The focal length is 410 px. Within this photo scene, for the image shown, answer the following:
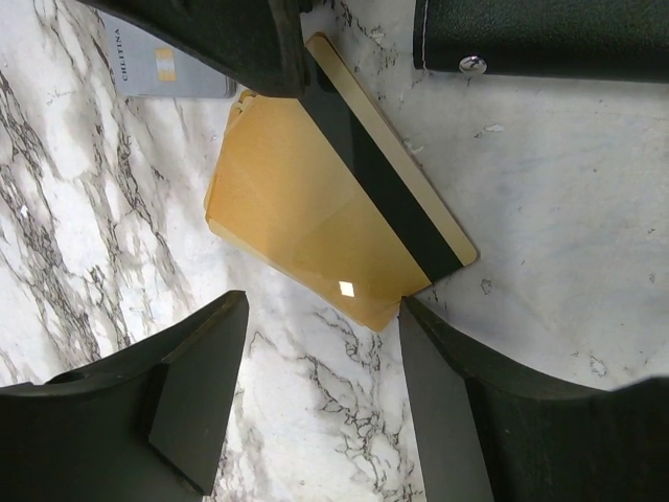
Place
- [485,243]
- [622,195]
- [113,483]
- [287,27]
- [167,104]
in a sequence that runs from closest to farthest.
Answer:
[113,483] → [287,27] → [622,195] → [485,243] → [167,104]

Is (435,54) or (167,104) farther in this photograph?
(167,104)

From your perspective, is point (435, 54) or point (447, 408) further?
point (435, 54)

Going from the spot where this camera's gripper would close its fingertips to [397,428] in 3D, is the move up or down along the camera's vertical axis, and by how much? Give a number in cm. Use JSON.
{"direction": "down", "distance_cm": 5.6}

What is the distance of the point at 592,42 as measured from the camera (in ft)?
0.299

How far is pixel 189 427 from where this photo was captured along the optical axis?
3.62 inches

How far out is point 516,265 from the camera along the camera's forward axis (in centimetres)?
13.1

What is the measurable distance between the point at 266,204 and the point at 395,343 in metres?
0.074

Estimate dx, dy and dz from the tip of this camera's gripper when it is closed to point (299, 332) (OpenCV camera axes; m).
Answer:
(-0.010, 0.015, 0.031)

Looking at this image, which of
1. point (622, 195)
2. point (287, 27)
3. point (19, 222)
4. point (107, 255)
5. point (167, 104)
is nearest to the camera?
point (287, 27)

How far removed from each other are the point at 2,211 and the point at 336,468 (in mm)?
242

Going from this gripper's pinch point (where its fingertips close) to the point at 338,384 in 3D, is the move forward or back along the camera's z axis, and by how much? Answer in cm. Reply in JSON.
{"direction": "forward", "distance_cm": 3.3}

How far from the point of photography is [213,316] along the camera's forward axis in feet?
0.385

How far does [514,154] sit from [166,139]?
0.441 feet

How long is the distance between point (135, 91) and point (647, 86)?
171mm

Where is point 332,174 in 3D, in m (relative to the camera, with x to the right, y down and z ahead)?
(-0.001, -0.028, 0.139)

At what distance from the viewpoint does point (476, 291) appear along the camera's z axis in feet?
0.460

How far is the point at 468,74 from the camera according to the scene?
0.384ft

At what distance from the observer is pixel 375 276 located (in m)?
0.149

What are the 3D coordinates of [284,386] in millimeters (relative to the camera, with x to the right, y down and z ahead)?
(-25, 63, 197)

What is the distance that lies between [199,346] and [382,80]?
0.094 meters

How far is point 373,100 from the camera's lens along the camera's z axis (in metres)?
0.130

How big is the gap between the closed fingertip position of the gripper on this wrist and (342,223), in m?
0.032

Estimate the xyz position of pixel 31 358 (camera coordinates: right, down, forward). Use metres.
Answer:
(-0.223, 0.075, 0.296)

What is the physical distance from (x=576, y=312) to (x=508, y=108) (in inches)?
2.65

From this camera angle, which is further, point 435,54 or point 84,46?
point 84,46

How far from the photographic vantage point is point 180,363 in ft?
0.285
